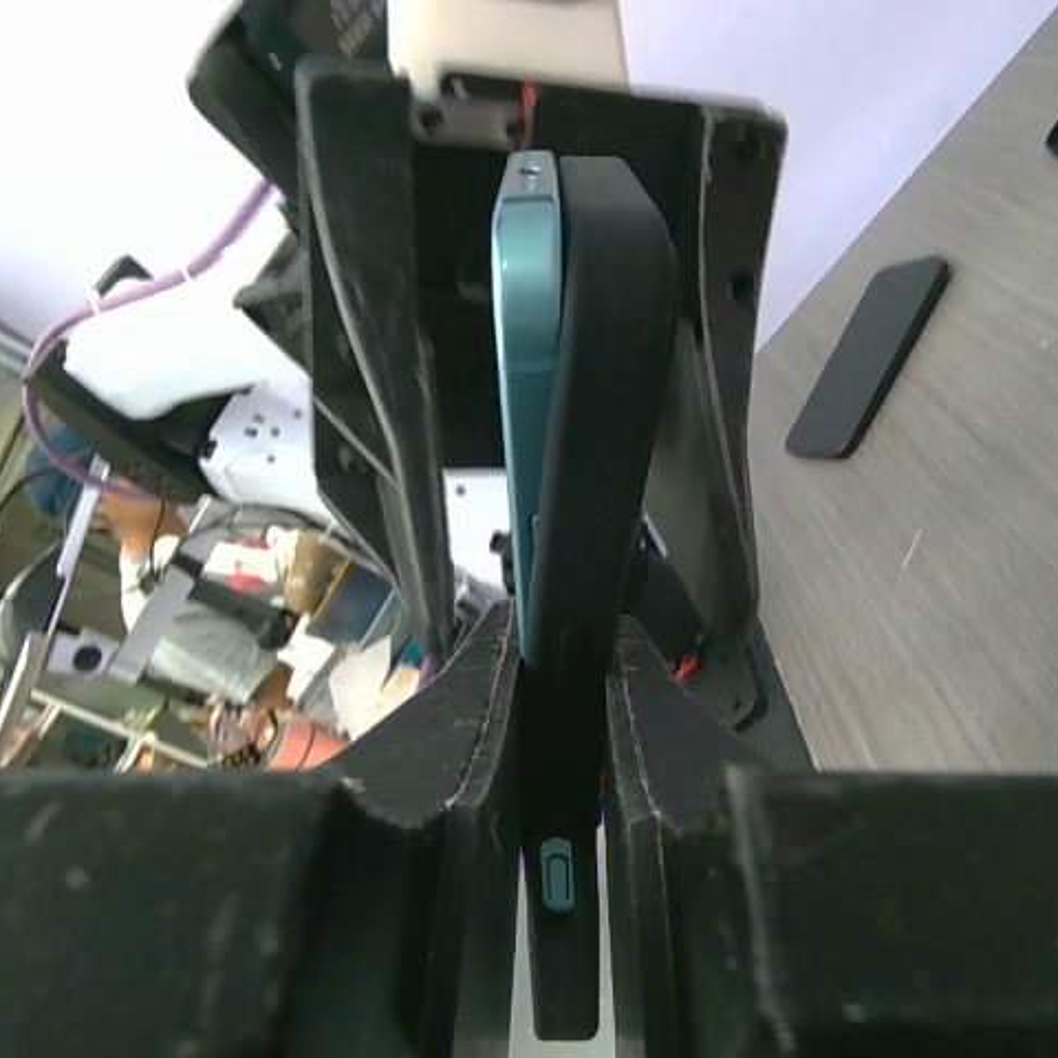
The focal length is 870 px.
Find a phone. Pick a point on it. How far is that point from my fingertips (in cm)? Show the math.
Where the fingertips would meet: at (564, 632), depth ≈ 14.9 cm
Phone: at (525, 232), depth ≈ 9.3 cm
Ahead = object depth - fingertip depth = 9.3 - 14.9 = -5.6 cm
Right of the fingertips ≈ -0.3 cm
Down from the fingertips ≈ -5.0 cm
Distance = √(ahead² + right² + down²) = √((-5.6)² + (-0.3)² + (-5.0)²) = 7.5 cm
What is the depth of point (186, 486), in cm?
51.2
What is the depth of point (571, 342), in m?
0.092
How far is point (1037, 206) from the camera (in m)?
0.499
